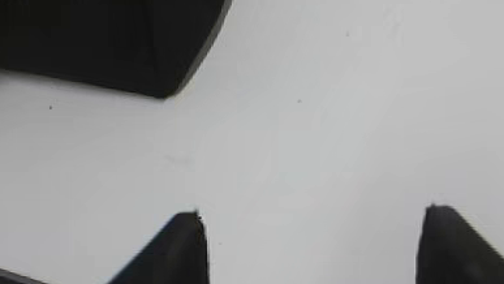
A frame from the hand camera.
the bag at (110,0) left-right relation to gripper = Left.
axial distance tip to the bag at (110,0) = 24.3 centimeters.
